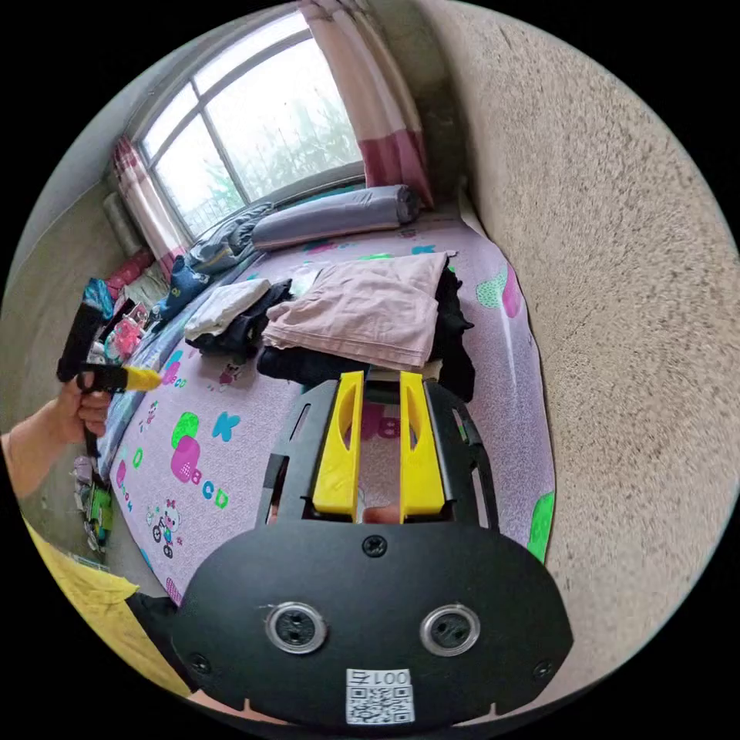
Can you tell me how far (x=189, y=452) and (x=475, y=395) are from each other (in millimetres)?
739

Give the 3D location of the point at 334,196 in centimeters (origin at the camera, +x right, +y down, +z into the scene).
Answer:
(-20.2, -95.4, 91.5)

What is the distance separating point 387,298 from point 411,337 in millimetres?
83

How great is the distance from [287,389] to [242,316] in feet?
0.929

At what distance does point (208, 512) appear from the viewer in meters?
0.359

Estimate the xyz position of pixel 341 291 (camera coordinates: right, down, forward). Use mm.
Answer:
(-54, -147, 358)

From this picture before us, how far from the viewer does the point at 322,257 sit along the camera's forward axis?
91.2cm

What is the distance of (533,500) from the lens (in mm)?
240

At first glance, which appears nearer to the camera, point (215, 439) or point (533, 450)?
point (533, 450)

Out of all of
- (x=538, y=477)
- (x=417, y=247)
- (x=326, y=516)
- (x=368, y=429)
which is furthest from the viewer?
(x=417, y=247)

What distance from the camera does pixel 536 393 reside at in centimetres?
31.0

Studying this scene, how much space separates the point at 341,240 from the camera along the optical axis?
3.222 feet

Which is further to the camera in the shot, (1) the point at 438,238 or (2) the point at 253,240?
(2) the point at 253,240

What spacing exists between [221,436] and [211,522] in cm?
21.7

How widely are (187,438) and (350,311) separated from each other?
617mm

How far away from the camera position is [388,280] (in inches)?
13.62

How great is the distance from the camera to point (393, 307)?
30.9 centimetres

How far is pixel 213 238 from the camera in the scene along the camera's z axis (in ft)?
3.329

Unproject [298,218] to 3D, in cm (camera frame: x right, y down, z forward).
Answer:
(-40.6, -86.3, 96.6)

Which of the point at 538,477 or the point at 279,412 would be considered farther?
the point at 279,412

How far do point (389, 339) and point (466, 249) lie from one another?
25.41 inches

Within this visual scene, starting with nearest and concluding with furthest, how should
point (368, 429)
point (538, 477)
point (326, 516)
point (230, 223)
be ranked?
point (326, 516), point (538, 477), point (368, 429), point (230, 223)

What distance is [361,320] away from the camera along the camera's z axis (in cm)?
30.2
